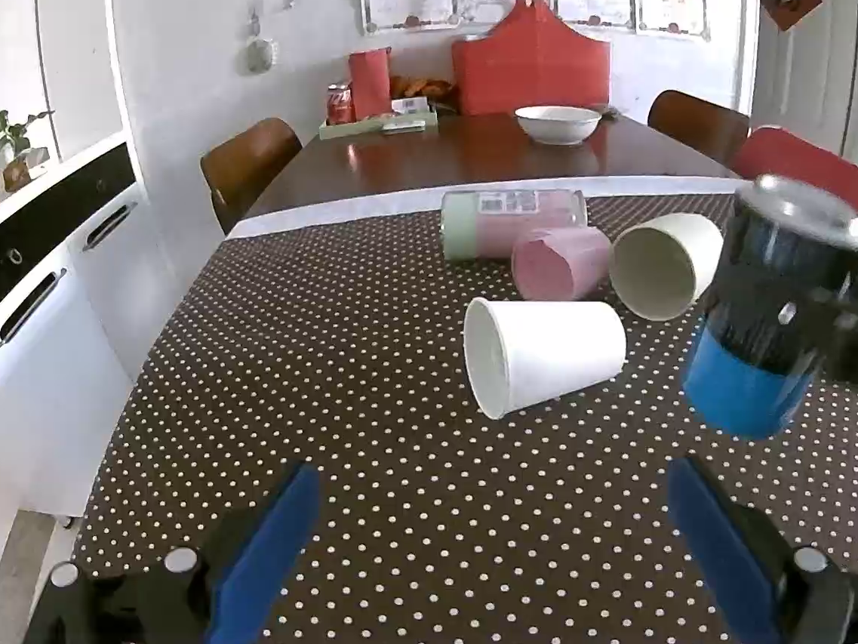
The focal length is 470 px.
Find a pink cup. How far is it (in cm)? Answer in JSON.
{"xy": [557, 264], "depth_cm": 35.2}
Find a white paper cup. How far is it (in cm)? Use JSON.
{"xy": [527, 352], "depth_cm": 25.4}
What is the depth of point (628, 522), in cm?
22.5
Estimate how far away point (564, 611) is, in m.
0.19
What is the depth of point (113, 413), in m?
0.98
